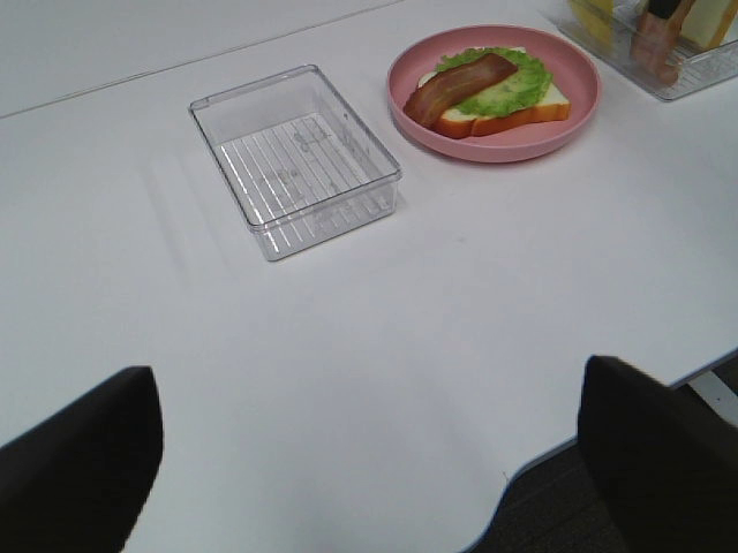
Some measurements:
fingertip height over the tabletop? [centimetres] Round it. 25 cm
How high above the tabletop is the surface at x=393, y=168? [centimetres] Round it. 4 cm
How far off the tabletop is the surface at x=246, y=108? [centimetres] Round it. 3 cm
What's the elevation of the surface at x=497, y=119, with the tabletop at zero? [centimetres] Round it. 2 cm
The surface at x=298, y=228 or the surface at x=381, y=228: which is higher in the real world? the surface at x=298, y=228
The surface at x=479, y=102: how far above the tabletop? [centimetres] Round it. 3 cm
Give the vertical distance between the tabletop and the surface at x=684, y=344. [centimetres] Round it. 0 cm
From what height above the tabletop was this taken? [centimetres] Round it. 36 cm
